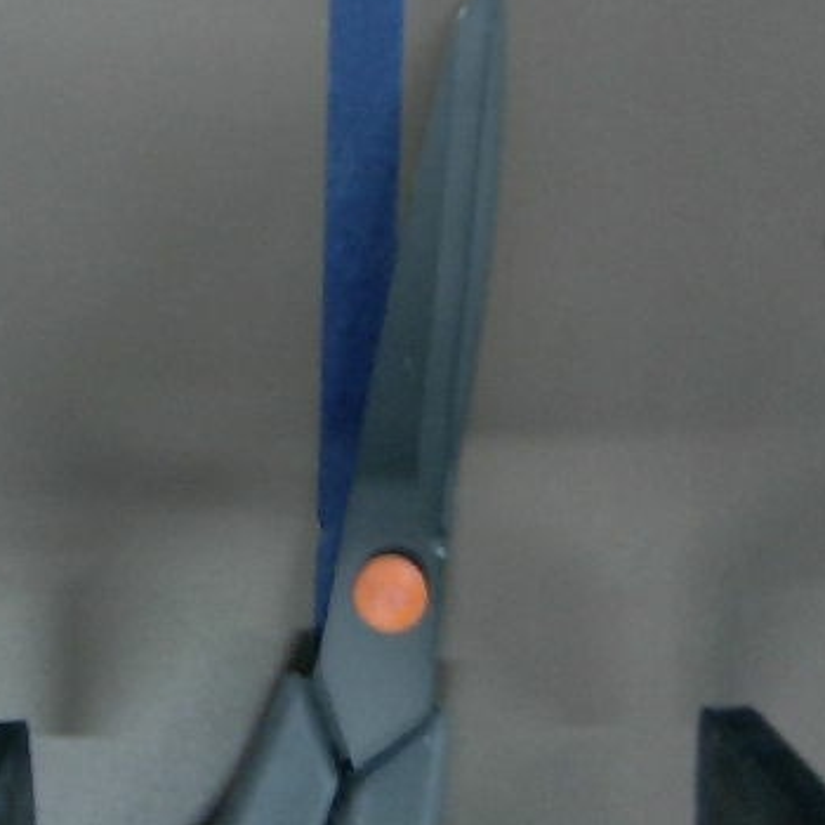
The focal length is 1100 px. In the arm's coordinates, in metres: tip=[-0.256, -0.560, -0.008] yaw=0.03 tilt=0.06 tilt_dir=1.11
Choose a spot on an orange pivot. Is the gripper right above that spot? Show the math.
Orange pivot: pixel (387, 592)
Where the gripper would land: (357, 736)
Gap right in the image: about 0.003 m
Gap up in the image: about 0.026 m
Image right, in the arm's axes = (cos(yaw), sin(yaw)) = (cos(0.03), sin(0.03)) = (1.000, 0.030)
Image up, in the arm's axes = (-sin(yaw), cos(yaw)) = (-0.030, 1.000)
Move = gap right * image right + gap up * image up = 0.003 * (1.000, 0.030) + 0.026 * (-0.030, 1.000) = (0.002, 0.026) m
Target = tip + move = (-0.256, -0.560) + (0.002, 0.026) = (-0.254, -0.534) m
Length of the move = sqrt(0.002^2 + 0.026^2) = 0.026 m
Lined up (within 0.02 m)? 0.026 >= 0.02, so no
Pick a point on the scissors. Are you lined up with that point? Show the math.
Scissors: pixel (425, 364)
Where the gripper would land: (357, 736)
Gap right in the image: about 0.009 m
Gap up in the image: about 0.056 m
Image right, in the arm's axes = (cos(yaw), sin(yaw)) = (cos(0.03), sin(0.03)) = (1.000, 0.030)
Image up, in the arm's axes = (-sin(yaw), cos(yaw)) = (-0.030, 1.000)
Move = gap right * image right + gap up * image up = 0.009 * (1.000, 0.030) + 0.056 * (-0.030, 1.000) = (0.007, 0.056) m
Target = tip + move = (-0.256, -0.560) + (0.007, 0.056) = (-0.249, -0.504) m
Length of the move = sqrt(0.007^2 + 0.056^2) = 0.056 m
Lined up (within 0.02 m)? 0.056 >= 0.02, so no
